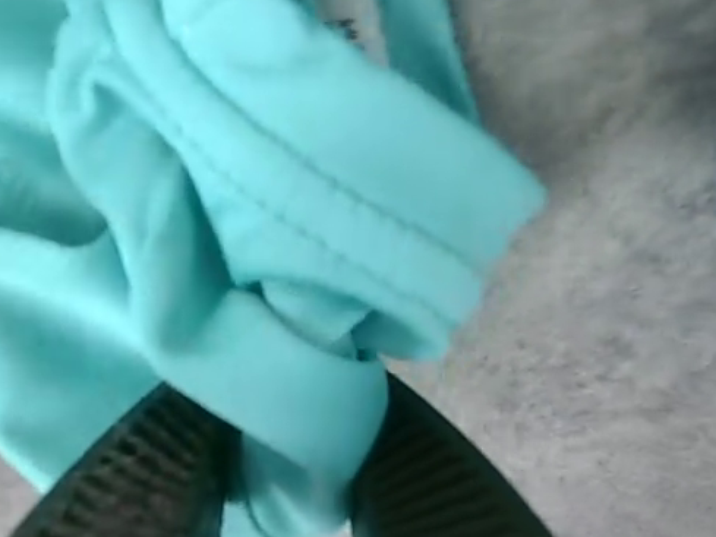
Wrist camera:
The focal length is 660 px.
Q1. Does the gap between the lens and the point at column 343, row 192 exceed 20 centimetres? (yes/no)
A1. no

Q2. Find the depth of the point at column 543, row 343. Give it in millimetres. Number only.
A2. 169

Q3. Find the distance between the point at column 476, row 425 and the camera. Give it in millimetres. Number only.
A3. 190

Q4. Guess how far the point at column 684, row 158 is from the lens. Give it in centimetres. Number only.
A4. 14

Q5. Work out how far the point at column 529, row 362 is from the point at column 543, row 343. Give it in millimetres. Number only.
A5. 7

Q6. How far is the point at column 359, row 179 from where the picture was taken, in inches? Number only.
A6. 4

